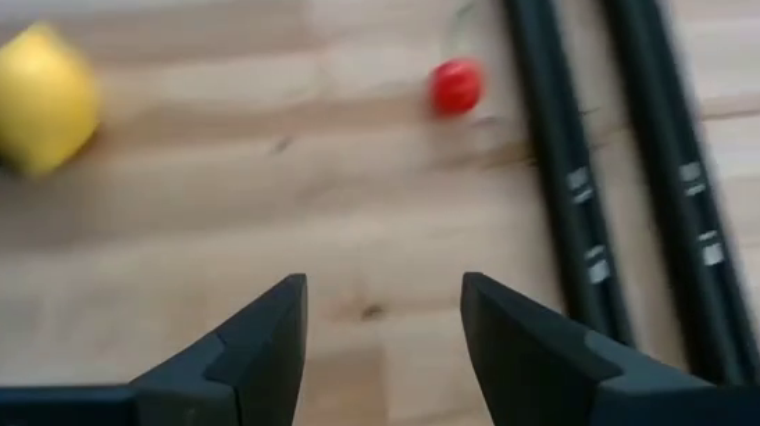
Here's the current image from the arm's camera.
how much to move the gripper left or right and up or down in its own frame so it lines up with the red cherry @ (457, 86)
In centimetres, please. Right 4.1 centimetres and up 3.8 centimetres
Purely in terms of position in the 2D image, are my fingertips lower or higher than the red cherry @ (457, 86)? Lower
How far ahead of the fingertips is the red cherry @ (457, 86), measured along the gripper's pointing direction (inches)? 4.9 inches
